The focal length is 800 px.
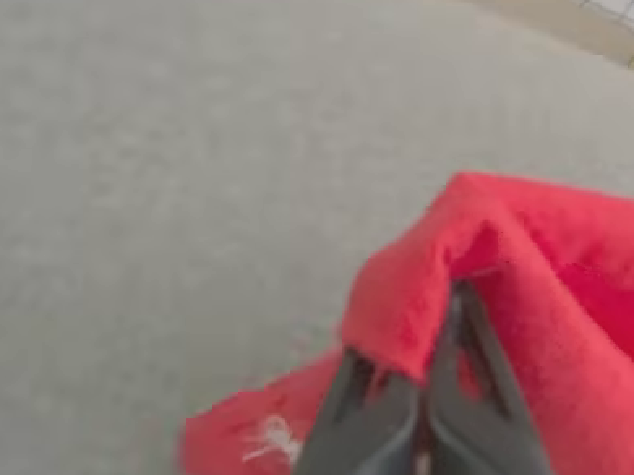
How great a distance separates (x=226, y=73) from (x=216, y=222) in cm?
6.4

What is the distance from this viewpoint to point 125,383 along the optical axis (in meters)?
0.210

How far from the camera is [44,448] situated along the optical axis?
0.197 m

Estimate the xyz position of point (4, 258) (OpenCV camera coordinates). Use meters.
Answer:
(-0.083, 0.005, 0.219)

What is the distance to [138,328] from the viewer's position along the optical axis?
0.720ft

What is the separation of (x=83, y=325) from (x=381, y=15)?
0.602ft

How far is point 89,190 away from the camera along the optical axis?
0.779 feet

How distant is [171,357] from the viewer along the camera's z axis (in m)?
0.217

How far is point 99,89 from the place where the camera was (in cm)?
25.8

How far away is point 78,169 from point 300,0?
12.4cm

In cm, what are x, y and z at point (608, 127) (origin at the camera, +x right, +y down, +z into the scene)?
(12.8, -4.9, 33.6)

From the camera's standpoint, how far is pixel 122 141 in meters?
0.250

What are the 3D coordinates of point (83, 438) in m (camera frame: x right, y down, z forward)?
(-0.058, 0.050, 0.201)

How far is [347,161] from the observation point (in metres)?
0.274

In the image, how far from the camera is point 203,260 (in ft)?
0.773
